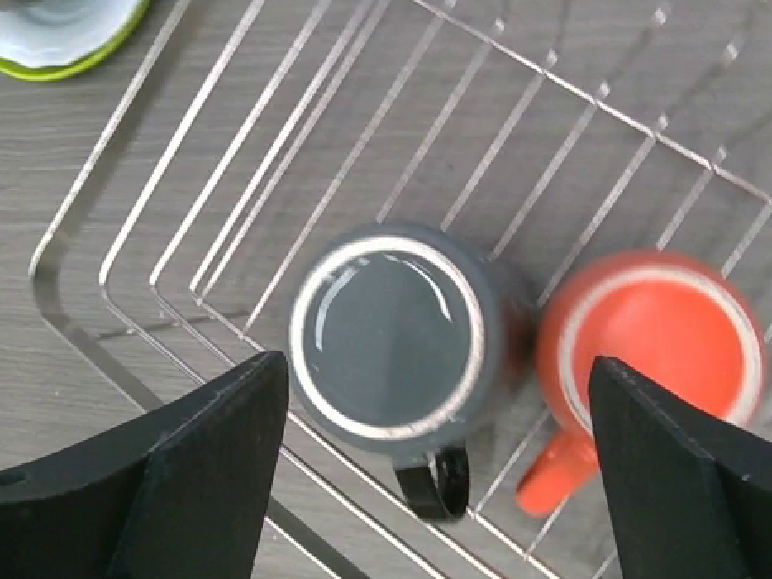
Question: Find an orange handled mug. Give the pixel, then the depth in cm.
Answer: (657, 343), 18.8 cm

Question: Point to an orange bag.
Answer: I can't spot any orange bag.

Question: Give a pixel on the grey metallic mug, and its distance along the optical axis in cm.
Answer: (392, 351), 22.6 cm

